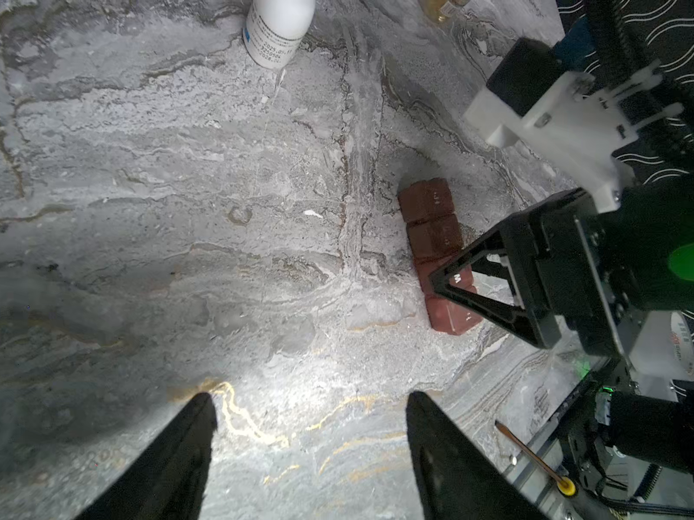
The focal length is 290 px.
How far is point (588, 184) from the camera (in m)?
0.145
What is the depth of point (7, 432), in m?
0.116
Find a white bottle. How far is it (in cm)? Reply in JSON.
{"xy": [277, 26], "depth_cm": 17.0}
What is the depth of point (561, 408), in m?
0.319
